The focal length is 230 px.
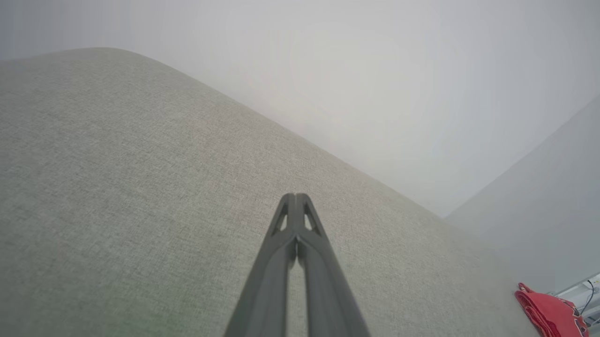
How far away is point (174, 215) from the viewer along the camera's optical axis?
196 millimetres

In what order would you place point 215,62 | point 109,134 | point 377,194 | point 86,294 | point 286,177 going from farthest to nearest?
point 215,62, point 377,194, point 286,177, point 109,134, point 86,294

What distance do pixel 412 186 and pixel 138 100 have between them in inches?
29.36

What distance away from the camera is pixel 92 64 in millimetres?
318

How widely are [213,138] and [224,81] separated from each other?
350mm

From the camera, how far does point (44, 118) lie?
207 millimetres

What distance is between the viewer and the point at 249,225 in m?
0.223

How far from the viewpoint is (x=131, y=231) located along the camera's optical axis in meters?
0.171

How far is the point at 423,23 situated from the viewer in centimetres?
50.2

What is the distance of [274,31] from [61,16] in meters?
0.524

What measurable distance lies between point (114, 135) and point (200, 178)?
0.320ft

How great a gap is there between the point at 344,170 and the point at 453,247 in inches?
9.73

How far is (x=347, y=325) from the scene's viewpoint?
50mm

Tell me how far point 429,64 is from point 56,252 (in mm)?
690

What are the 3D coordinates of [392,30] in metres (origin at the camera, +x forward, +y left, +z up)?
(0.514, -0.217, 0.296)

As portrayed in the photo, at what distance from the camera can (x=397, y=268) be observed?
0.283 m

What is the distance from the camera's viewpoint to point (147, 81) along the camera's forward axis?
34.7 cm

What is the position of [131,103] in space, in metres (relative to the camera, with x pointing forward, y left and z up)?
(0.283, 0.209, 0.071)

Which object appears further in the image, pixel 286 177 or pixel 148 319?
pixel 286 177

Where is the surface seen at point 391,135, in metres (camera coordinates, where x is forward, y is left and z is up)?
(0.647, -0.268, 0.071)

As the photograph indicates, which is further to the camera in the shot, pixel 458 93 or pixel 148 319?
pixel 458 93

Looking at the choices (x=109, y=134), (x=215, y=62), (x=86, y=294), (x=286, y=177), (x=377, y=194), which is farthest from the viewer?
(x=215, y=62)

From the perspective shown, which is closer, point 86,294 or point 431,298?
point 86,294
